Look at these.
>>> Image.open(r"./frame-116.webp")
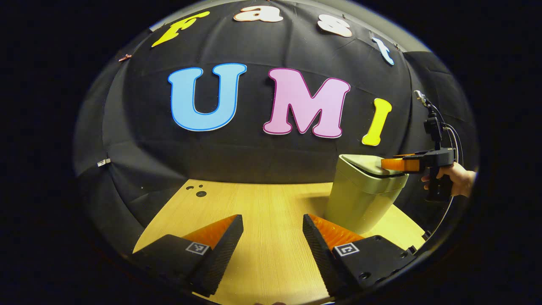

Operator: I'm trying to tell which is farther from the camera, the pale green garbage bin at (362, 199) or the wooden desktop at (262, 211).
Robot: wooden desktop
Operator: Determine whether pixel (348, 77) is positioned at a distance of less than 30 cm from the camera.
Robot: No
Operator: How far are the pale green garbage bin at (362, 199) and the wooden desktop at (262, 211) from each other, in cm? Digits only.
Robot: 36.9
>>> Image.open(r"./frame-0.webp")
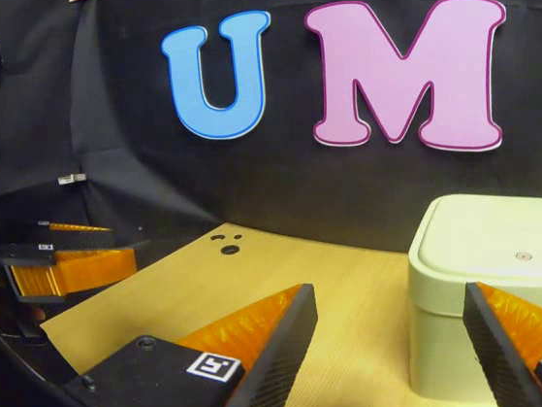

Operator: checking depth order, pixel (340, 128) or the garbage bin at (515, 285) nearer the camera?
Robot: garbage bin at (515, 285)
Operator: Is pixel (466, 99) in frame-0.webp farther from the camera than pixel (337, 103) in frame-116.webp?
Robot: No
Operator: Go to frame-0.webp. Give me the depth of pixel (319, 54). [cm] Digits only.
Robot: 50.3
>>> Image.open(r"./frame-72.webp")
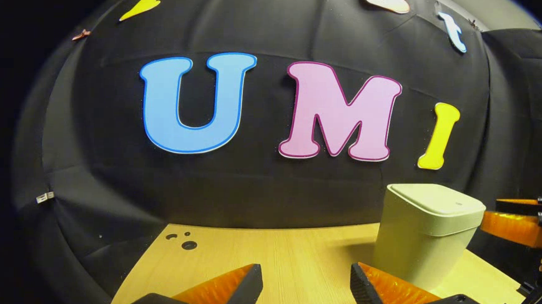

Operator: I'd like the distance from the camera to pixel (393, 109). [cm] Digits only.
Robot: 52.0
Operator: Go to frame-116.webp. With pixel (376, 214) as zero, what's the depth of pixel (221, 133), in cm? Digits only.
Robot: 22.4
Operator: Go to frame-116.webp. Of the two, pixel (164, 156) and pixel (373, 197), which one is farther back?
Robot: pixel (164, 156)
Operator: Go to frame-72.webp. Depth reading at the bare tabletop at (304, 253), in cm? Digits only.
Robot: 51.9
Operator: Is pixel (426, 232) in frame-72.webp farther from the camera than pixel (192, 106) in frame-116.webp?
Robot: No
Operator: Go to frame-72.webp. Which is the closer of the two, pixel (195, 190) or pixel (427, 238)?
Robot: pixel (427, 238)
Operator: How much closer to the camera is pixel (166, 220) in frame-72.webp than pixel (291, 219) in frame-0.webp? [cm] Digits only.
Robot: 18.5
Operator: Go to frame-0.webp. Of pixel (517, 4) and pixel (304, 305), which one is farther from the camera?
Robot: pixel (517, 4)
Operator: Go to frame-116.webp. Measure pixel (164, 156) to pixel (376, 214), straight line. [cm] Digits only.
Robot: 90.9
